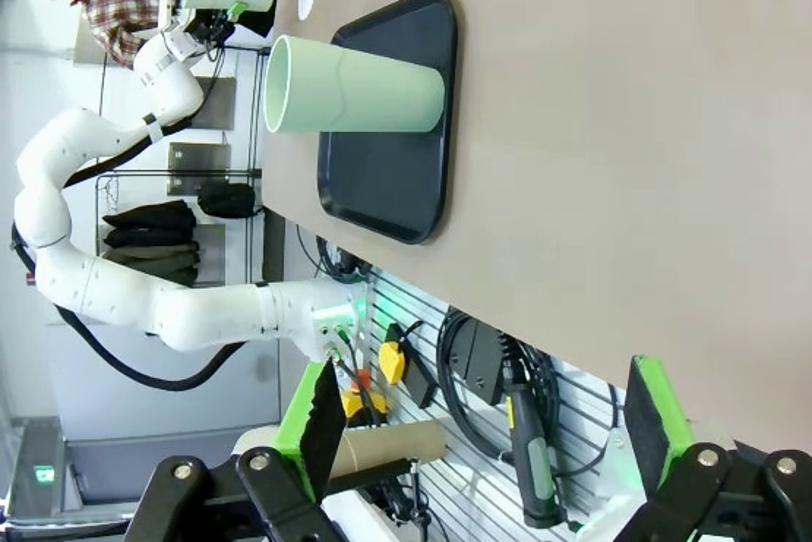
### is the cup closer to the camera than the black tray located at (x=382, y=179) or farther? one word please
closer

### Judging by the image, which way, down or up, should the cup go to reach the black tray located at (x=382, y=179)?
down

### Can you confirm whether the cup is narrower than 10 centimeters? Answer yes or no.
yes

